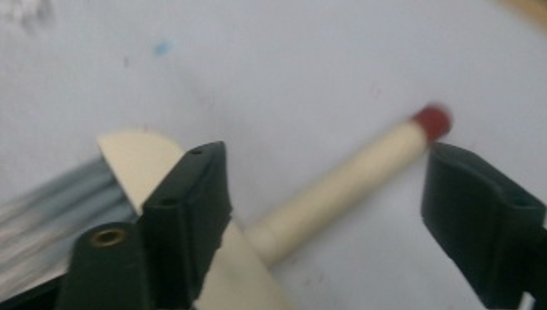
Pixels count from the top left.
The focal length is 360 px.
Q: I want to know how far the spot at pixel <335, 93> is from the camera. (Unit: millimetres) Reply in plain English.
A: The z-distance from the camera to the spot at pixel <335, 93> is 230 mm.
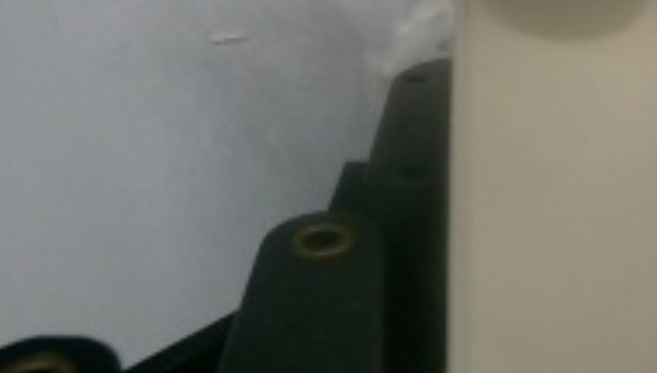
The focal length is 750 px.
Q: I want to know how far the spot at pixel <5, 316> is from the camera. (Unit: millimetres) Reply in plain English.
A: The z-distance from the camera to the spot at pixel <5, 316> is 170 mm.
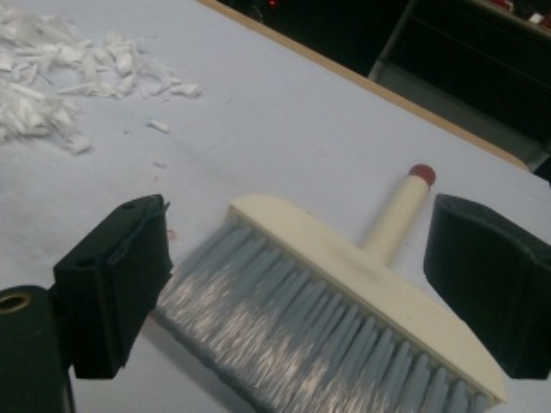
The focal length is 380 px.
Q: I want to know how far the spot at pixel <531, 195> is from the camera. (Unit: millimetres) Reply in plain English.
A: The z-distance from the camera to the spot at pixel <531, 195> is 393 mm.
